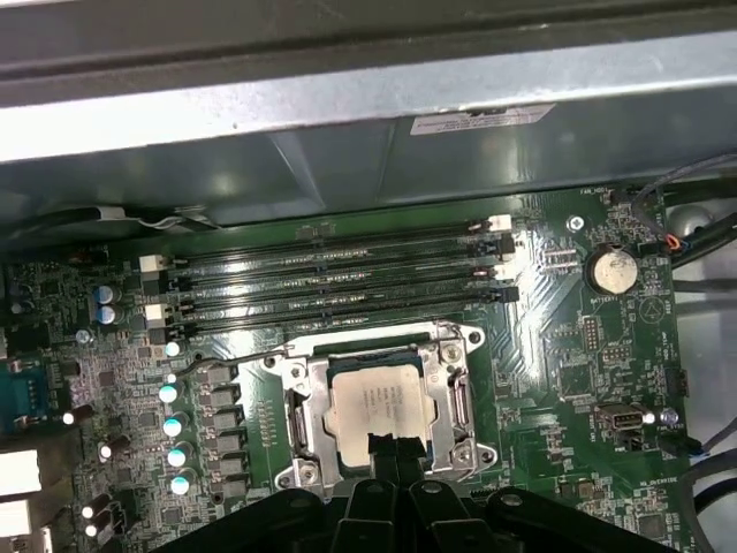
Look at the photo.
estimated depth of the point at (x=194, y=188) (meters) = 0.15
lens-to-point at (x=652, y=104) distance (meters) = 0.11
camera-to-point at (x=593, y=236) distance (meters) = 0.21
the point at (x=152, y=305) distance to camera (meters) = 0.19
lens-to-point at (x=297, y=346) distance (meters) = 0.21
direct distance the point at (x=152, y=305)–the point at (x=593, y=236) (meters) = 0.20
measured distance the point at (x=194, y=188) to the point at (x=679, y=274) (meters) = 0.23
